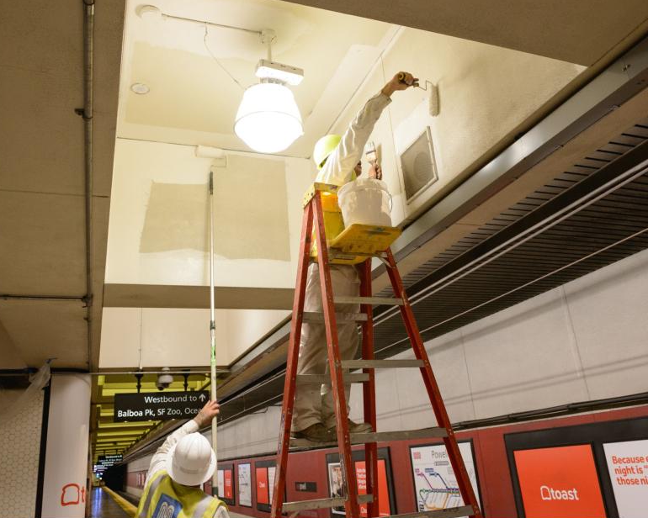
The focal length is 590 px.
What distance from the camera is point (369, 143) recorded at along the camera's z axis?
4086 millimetres

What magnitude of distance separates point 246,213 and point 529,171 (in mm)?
2603

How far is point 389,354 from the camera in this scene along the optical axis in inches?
262

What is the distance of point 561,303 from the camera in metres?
4.16

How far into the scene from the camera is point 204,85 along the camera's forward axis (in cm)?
428

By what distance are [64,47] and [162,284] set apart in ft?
8.88

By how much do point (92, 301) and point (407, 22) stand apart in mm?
3129

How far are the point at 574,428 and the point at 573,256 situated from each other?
1066 millimetres

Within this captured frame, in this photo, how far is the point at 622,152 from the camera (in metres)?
2.58

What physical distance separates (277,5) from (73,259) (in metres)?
1.95

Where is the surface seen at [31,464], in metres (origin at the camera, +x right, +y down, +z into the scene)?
(-2.94, 2.07, 5.98)

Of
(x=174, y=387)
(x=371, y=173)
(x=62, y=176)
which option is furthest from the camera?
(x=174, y=387)

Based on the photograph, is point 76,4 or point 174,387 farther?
point 174,387

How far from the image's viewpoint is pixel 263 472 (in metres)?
9.12

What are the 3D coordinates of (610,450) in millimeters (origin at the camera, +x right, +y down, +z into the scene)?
(1647, 1099, 3473)

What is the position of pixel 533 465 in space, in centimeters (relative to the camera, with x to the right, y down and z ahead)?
(140, 138, 402)

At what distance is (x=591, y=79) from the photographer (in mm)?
2232

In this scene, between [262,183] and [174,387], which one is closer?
[262,183]

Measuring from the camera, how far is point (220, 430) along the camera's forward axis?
14.2m

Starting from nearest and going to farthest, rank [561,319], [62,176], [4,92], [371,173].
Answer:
[4,92] < [62,176] < [371,173] < [561,319]

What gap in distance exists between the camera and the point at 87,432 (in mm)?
6176

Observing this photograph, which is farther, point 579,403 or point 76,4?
point 579,403

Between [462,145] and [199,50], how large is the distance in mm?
2014
